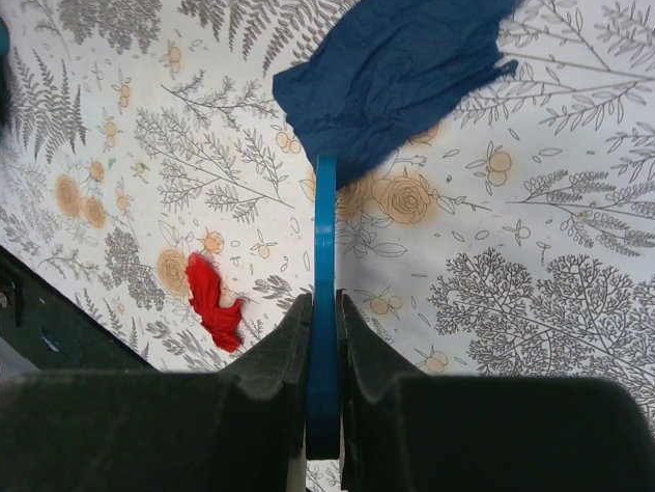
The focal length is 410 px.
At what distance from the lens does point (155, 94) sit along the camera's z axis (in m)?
0.300

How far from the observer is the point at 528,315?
0.684ft

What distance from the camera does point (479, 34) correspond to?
185 mm

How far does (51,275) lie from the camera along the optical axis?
17.01 inches

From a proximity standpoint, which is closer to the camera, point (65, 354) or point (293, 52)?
point (293, 52)

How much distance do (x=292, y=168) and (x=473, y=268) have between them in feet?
0.404

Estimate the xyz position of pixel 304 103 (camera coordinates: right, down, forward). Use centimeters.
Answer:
(-1.3, -8.1, 23.1)

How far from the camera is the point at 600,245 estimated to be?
0.186 metres

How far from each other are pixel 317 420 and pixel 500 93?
16.9 cm

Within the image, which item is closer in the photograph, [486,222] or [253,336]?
[486,222]

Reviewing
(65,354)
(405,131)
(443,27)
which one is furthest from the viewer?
(65,354)

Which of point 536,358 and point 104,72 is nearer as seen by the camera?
point 536,358

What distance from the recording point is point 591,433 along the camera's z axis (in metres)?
0.031

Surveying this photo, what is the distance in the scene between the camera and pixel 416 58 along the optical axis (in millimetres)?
197

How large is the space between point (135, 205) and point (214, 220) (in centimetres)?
8.8

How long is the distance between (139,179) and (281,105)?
0.515 feet

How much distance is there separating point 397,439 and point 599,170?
191 millimetres

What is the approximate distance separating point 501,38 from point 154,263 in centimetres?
29.6

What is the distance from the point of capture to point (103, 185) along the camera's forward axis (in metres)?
0.353

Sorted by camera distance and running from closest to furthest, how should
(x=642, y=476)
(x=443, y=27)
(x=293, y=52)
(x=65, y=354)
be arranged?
(x=642, y=476) → (x=443, y=27) → (x=293, y=52) → (x=65, y=354)

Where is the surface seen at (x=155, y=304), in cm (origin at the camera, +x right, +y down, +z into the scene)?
(-15.0, 5.1, 35.6)

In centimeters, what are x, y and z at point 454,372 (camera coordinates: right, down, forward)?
(7.4, 7.3, 23.5)

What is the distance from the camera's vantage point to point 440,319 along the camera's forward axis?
9.14 inches
